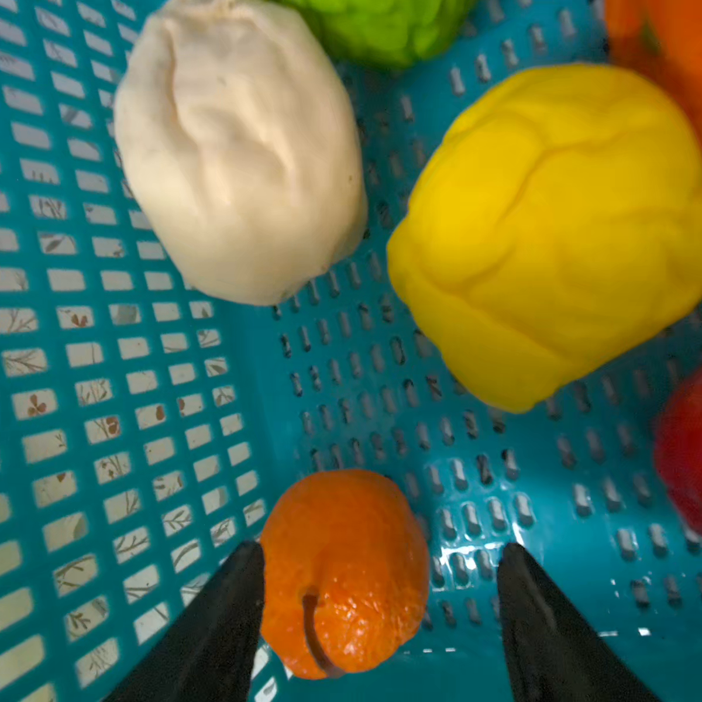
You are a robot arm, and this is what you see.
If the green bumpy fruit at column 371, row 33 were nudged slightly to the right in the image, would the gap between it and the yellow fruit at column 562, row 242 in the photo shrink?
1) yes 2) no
1)

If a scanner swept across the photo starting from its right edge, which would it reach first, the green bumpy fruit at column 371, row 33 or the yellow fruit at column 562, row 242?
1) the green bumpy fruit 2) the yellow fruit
2)

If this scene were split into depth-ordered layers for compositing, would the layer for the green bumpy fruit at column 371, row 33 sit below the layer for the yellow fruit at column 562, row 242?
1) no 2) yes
2)

